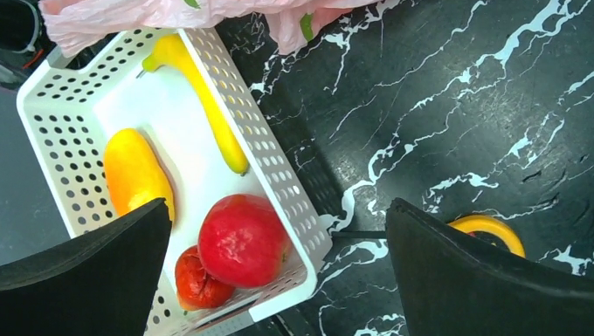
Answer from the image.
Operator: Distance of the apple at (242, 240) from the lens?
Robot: approximately 297 mm
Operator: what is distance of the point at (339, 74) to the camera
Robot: approximately 331 mm
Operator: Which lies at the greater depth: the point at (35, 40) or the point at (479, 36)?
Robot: the point at (35, 40)
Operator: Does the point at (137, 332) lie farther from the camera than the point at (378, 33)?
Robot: no
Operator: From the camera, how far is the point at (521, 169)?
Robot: approximately 288 mm
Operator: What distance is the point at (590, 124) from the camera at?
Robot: approximately 270 mm
